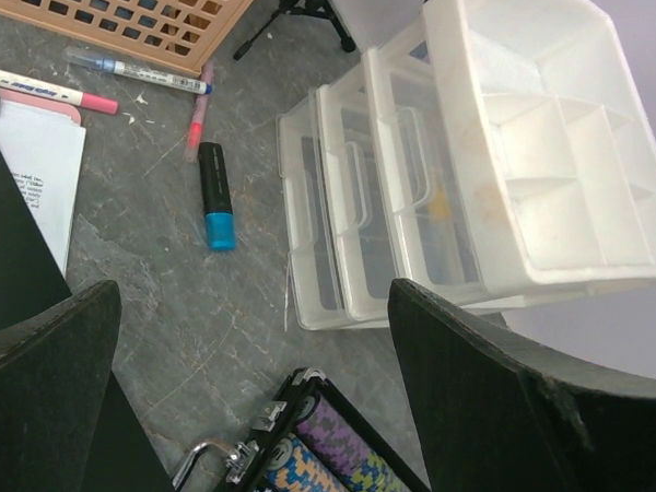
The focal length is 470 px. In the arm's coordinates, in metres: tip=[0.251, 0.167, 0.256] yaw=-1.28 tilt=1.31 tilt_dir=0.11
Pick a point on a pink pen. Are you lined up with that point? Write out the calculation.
Pink pen: at (201, 104)
Spot straight below the gripper: (75, 360)
Gap right in the picture ≈ 0.083 m
Gap up in the picture ≈ 0.246 m
Picture right, in the arm's axes = (cos(yaw), sin(yaw)) = (cos(-1.28), sin(-1.28)) = (0.287, -0.958)
Picture up, in the arm's axes = (-sin(yaw), cos(yaw)) = (0.958, 0.287)
Move = gap right * picture right + gap up * picture up = 0.083 * (0.287, -0.958) + 0.246 * (0.958, 0.287) = (0.259, -0.009) m
Goal = tip + move = (0.251, 0.167) + (0.259, -0.009) = (0.510, 0.158) m
Length of the move = sqrt(0.259^2 + (-0.009)^2) = 0.259 m
Lined up (within 0.02 m)? 0.259 >= 0.02, so no
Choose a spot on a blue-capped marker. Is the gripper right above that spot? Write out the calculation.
Blue-capped marker: at (214, 183)
Spot straight below the gripper: (75, 360)
Gap right in the picture ≈ 0.099 m
Gap up in the picture ≈ 0.163 m
Picture right, in the arm's axes = (cos(yaw), sin(yaw)) = (cos(-1.28), sin(-1.28)) = (0.287, -0.958)
Picture up, in the arm's axes = (-sin(yaw), cos(yaw)) = (0.958, 0.287)
Move = gap right * picture right + gap up * picture up = 0.099 * (0.287, -0.958) + 0.163 * (0.958, 0.287) = (0.185, -0.048) m
Goal = tip + move = (0.251, 0.167) + (0.185, -0.048) = (0.436, 0.119) m
Length of the move = sqrt(0.185^2 + (-0.048)^2) = 0.191 m
Lined up (within 0.02 m)? 0.191 >= 0.02, so no
